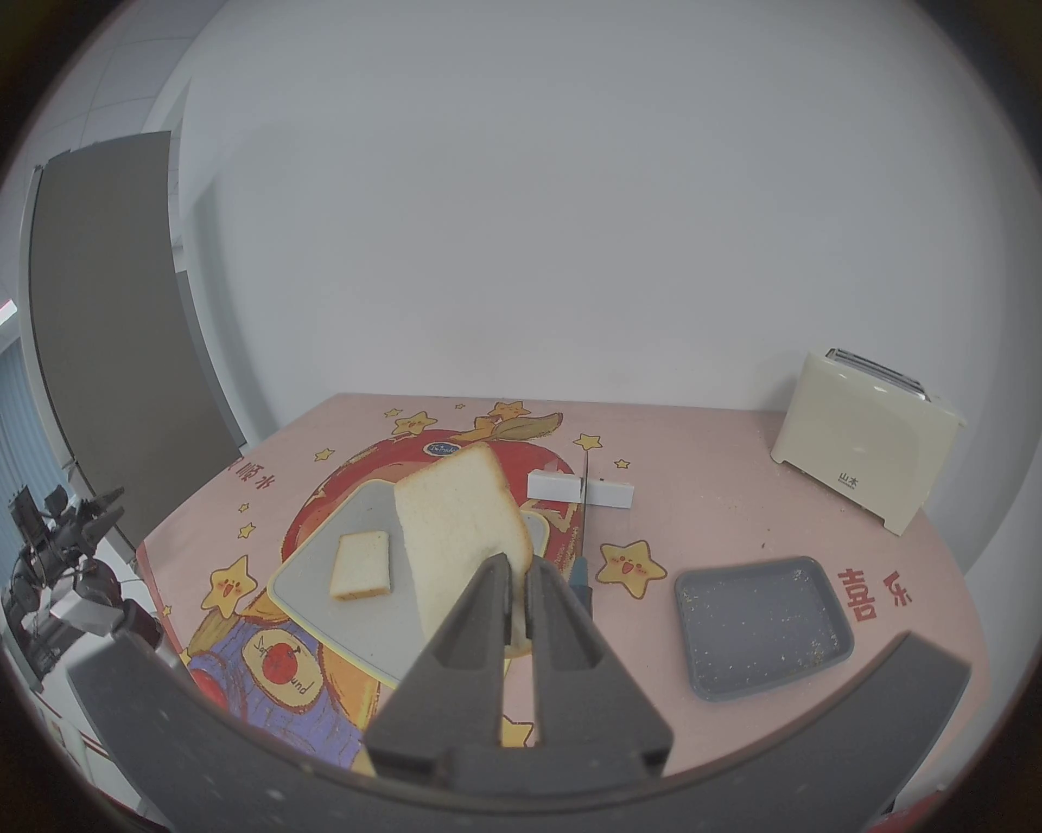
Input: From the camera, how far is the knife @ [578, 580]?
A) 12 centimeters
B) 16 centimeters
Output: B) 16 centimeters
